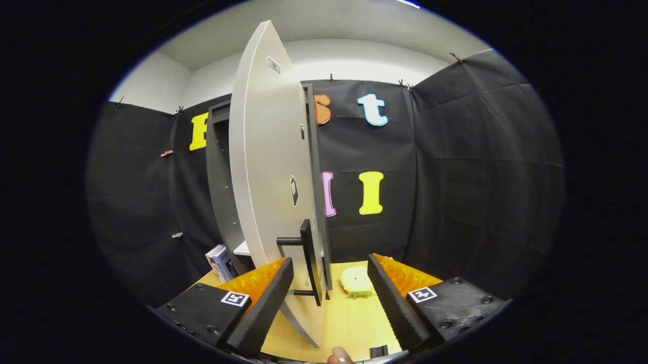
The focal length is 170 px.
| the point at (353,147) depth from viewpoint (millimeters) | 1003 |
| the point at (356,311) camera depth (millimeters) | 449 |
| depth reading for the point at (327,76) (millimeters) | 933 |
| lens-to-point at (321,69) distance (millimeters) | 918 |
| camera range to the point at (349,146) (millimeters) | 1000 |
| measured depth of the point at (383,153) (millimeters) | 1022 |
